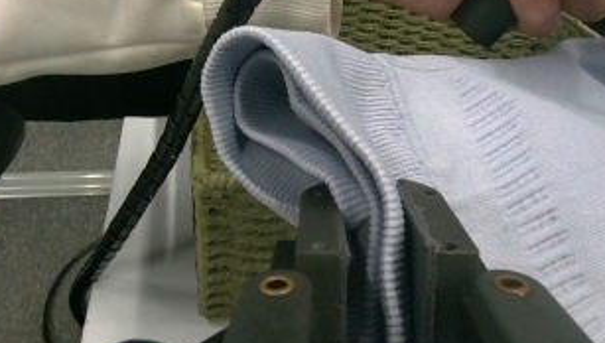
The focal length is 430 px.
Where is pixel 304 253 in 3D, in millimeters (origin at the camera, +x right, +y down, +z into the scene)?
(0, 14, 75)

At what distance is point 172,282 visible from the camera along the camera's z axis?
282mm

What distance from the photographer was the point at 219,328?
0.865 ft

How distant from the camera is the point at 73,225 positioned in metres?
1.113

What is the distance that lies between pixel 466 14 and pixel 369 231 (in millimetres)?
132

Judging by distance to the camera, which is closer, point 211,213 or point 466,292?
point 466,292

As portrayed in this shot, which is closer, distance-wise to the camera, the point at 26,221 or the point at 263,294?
the point at 263,294

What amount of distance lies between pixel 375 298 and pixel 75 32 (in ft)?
0.605

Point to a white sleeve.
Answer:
(50, 16)

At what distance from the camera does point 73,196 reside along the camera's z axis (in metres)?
1.181

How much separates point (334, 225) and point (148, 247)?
24.8cm

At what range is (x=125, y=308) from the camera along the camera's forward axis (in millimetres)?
267

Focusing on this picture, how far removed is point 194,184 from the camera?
0.631 feet

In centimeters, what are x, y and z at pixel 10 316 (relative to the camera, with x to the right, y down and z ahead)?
(-61.3, 30.7, 92.2)

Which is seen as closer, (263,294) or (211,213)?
(263,294)

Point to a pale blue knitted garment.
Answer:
[544,154]

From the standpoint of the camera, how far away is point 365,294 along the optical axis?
8.6 centimetres

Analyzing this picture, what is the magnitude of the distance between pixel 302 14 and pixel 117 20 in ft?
0.273

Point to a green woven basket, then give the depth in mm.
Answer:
(237, 243), 221 mm

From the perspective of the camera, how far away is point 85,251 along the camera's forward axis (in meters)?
1.044
